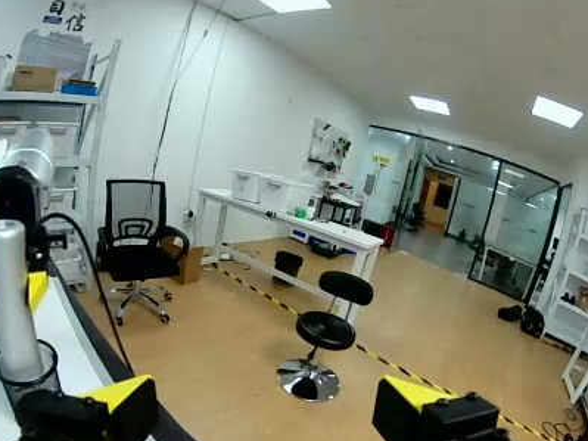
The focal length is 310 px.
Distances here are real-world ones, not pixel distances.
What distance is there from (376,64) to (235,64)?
1805 millimetres

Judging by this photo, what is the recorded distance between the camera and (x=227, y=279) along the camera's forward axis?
2.720m

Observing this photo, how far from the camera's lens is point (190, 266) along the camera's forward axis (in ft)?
8.003

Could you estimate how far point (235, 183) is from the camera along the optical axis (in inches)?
97.87

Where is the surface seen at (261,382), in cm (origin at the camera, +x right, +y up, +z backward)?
(-16.0, -85.7, -148.3)

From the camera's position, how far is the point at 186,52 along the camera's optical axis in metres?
2.513

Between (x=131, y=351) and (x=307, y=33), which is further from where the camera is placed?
(x=307, y=33)

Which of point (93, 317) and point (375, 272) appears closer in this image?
point (93, 317)

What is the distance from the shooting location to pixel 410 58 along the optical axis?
311.6 centimetres

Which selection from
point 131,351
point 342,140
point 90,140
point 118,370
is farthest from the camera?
point 342,140

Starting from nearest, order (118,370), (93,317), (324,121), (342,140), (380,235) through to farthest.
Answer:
(118,370), (93,317), (324,121), (342,140), (380,235)

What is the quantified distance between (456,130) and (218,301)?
527.2 cm

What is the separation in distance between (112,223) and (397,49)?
329.8 centimetres

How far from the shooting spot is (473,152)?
5.097 m

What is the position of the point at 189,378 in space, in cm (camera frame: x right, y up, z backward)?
(-52.7, -79.7, -136.9)

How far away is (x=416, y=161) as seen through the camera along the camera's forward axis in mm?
5578

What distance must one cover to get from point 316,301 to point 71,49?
2.984 m

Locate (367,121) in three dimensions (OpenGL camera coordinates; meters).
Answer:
(1.470, 1.972, -5.827)

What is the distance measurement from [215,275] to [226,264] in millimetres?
295

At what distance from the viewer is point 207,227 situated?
3159 mm

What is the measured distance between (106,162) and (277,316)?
1.856 metres

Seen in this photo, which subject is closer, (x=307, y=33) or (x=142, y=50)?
(x=142, y=50)

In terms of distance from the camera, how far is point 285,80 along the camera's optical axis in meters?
3.707
